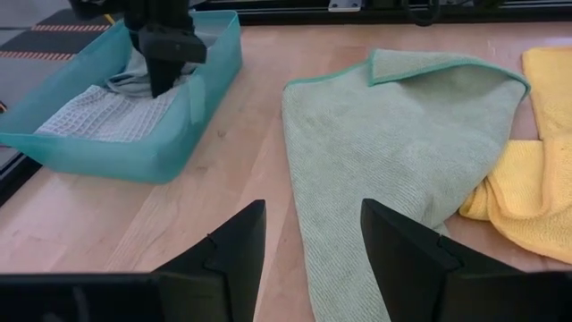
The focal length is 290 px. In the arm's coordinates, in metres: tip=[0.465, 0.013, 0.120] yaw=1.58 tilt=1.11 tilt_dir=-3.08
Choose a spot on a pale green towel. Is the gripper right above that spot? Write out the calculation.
Pale green towel: at (398, 122)
Where the gripper would land: (322, 310)
Gap right in the picture ≈ 0.082 m
Gap up in the picture ≈ 0.152 m
Picture right, in the arm's axes = (cos(yaw), sin(yaw)) = (cos(1.58), sin(1.58)) = (-0.009, 1.000)
Picture up, in the arm's axes = (-sin(yaw), cos(yaw)) = (-1.000, -0.009)
Move = gap right × picture right + gap up × picture up = 0.082 × (-0.009, 1.000) + 0.152 × (-1.000, -0.009) = (-0.153, 0.081) m
New position = tip + move = (0.465, 0.013) + (-0.153, 0.081) = (0.312, 0.094) m
Distance to move = √((-0.153)² + 0.081²) = 0.173 m
Lined up (within 0.02 m)? 0.173 ≥ 0.02, so no
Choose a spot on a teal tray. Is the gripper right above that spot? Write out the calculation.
Teal tray: at (147, 160)
Where the gripper would land: (322, 310)
Gap right in the picture ≈ -0.150 m
Gap up in the picture ≈ 0.123 m
Picture right, in the arm's axes = (cos(yaw), sin(yaw)) = (cos(1.58), sin(1.58)) = (-0.009, 1.000)
Picture up, in the arm's axes = (-sin(yaw), cos(yaw)) = (-1.000, -0.009)
Move = gap right × picture right + gap up × picture up = -0.150 × (-0.009, 1.000) + 0.123 × (-1.000, -0.009) = (-0.122, -0.151) m
New position = tip + move = (0.465, 0.013) + (-0.122, -0.151) = (0.343, -0.138) m
Distance to move = √((-0.122)² + (-0.151)²) = 0.194 m
Lined up (within 0.02 m)? 0.194 ≥ 0.02, so no
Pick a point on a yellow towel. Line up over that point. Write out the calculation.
Yellow towel: at (521, 198)
Where the gripper would land: (322, 310)
Gap right in the picture ≈ 0.154 m
Gap up in the picture ≈ 0.068 m
Picture right, in the arm's axes = (cos(yaw), sin(yaw)) = (cos(1.58), sin(1.58)) = (-0.009, 1.000)
Picture up, in the arm's axes = (-sin(yaw), cos(yaw)) = (-1.000, -0.009)
Move = gap right × picture right + gap up × picture up = 0.154 × (-0.009, 1.000) + 0.068 × (-1.000, -0.009) = (-0.069, 0.153) m
New position = tip + move = (0.465, 0.013) + (-0.069, 0.153) = (0.396, 0.166) m
Distance to move = √((-0.069)² + 0.153²) = 0.168 m
Lined up before moving (within 0.02 m)? 0.168 ≥ 0.02, so no
